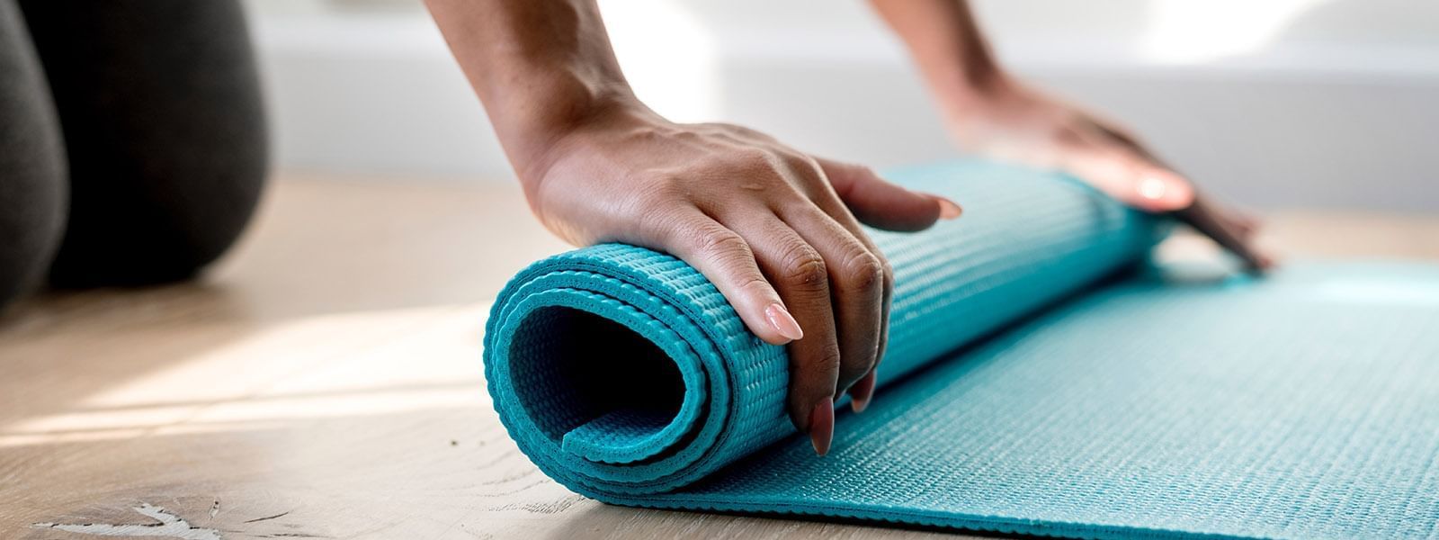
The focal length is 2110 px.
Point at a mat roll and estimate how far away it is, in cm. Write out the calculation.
Location: (721, 386)
Endpoints: (503, 409), (1148, 220)
Span in pixels = √((1148 - 503)² + (409 - 220)²) = 672 px
Physical span ≈ 34.0 cm
Distance = focal length · physical span / span in pixels = 2110 · 34.0 / 672 = 106.8 cm
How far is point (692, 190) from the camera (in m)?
1.050
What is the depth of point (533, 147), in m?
1.116
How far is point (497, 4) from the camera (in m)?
1.131
